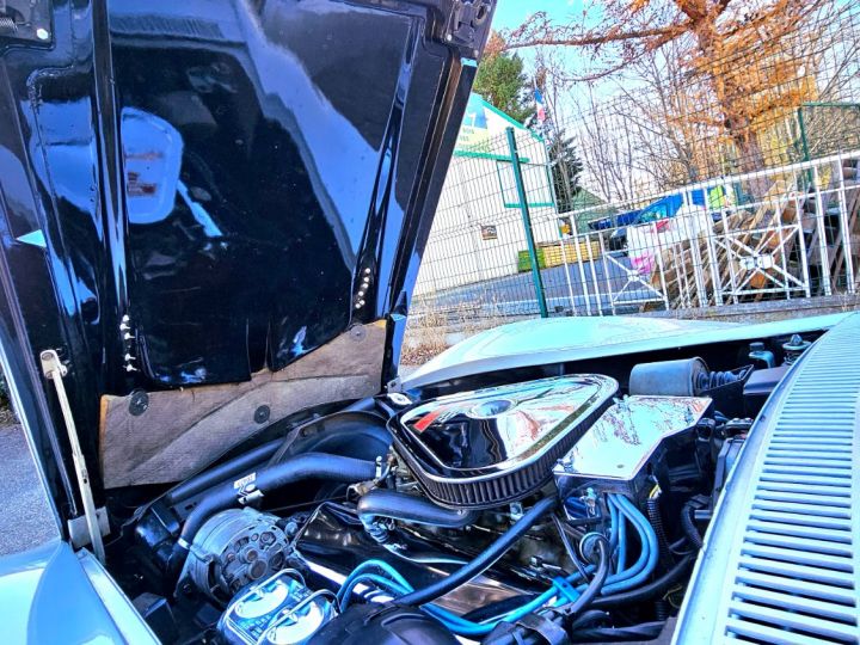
- distance between the chrome engine part @ (498, 438) and the hood prop rod @ (78, 455): 683mm
- farthest of the black radiator hose @ (272, 484) and the engine bay: the black radiator hose
- depth reading for the chrome engine part @ (498, 438): 1119mm
- the black radiator hose @ (272, 484) span across: 42mm
